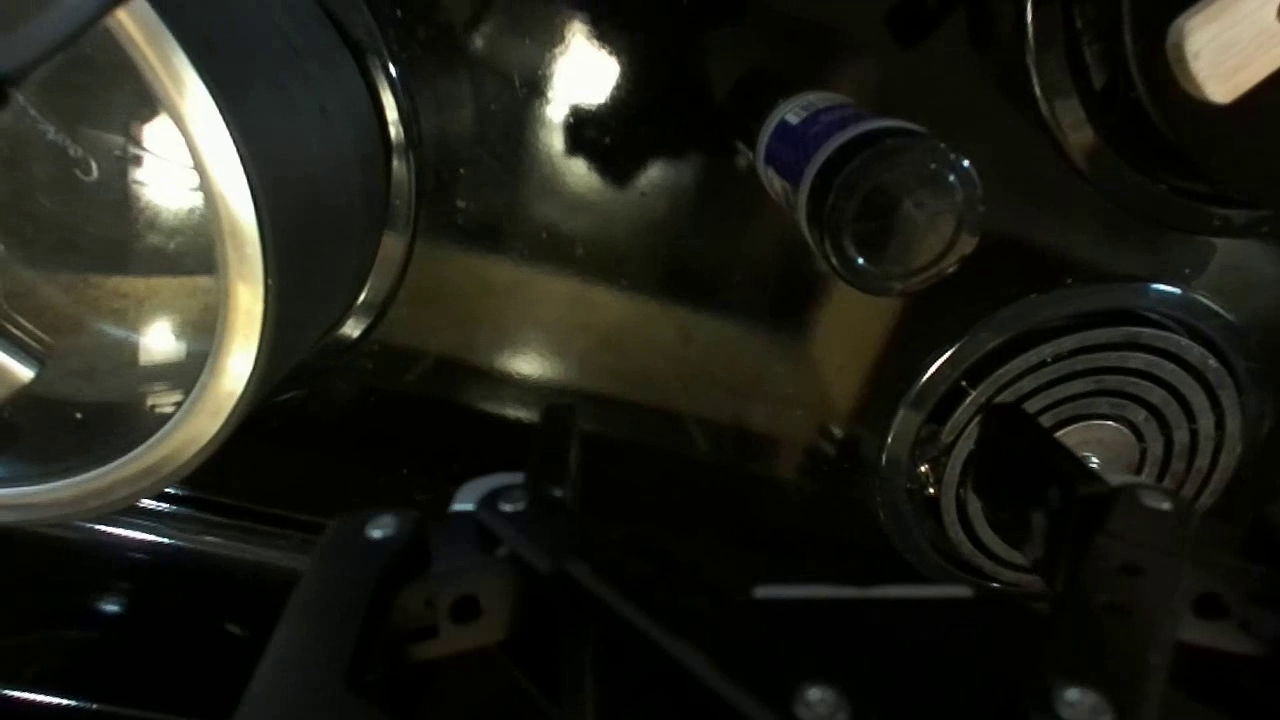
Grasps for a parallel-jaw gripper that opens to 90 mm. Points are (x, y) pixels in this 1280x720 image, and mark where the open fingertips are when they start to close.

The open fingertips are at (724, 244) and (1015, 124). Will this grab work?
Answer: Yes

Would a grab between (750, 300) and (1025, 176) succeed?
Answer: Yes

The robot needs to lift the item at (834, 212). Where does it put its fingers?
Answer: [[795, 279], [948, 101]]

